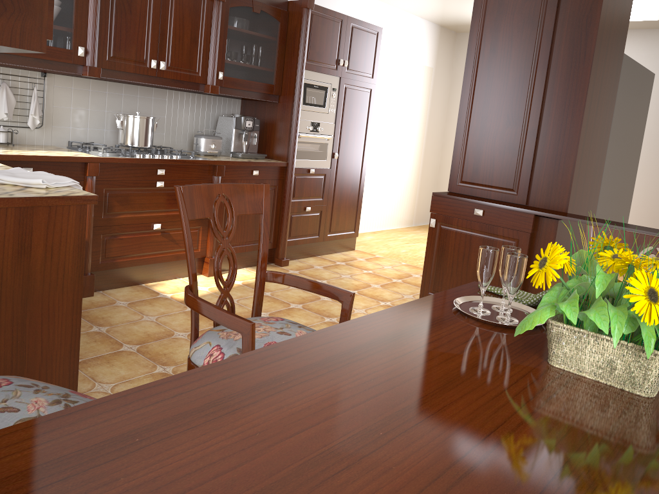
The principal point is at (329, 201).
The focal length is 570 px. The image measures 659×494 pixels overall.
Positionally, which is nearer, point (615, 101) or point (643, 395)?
point (643, 395)

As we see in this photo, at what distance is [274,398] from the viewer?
780 millimetres

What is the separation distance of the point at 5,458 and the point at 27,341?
141cm

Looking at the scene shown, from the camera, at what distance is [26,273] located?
1.80 m

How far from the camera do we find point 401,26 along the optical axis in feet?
20.4

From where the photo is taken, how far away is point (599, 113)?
3.25 metres

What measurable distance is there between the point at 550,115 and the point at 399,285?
172cm

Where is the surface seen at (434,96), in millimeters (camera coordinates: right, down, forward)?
(1294, -1297, 6998)

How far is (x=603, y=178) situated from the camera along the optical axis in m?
3.55

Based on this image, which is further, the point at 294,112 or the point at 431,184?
the point at 431,184

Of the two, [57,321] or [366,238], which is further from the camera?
[366,238]

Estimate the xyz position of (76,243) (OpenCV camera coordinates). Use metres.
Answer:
(-0.85, 0.14, 1.91)

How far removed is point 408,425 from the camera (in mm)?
747

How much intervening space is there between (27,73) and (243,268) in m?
1.92

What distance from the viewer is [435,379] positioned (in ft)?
2.95

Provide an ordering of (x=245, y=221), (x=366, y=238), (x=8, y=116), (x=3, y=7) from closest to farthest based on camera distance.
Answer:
(x=3, y=7), (x=8, y=116), (x=245, y=221), (x=366, y=238)

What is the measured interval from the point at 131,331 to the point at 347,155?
2609 mm

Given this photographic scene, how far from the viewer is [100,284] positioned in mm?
3394

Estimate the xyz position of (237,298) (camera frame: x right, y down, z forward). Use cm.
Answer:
(-57, 60, 356)

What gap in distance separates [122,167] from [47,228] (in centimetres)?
159

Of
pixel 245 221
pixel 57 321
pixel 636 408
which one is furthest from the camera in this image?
pixel 245 221

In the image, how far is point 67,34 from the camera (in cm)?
310

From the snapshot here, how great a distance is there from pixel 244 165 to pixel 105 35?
1231 mm
